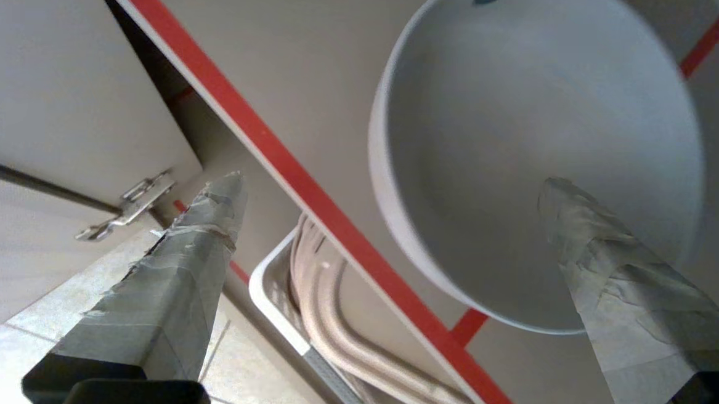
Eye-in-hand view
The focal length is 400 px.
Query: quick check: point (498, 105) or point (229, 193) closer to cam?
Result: Point (229, 193)
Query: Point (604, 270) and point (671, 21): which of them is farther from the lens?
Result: Point (671, 21)
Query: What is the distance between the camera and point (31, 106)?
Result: About 21.4 cm
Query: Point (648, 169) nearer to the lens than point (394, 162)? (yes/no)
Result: No
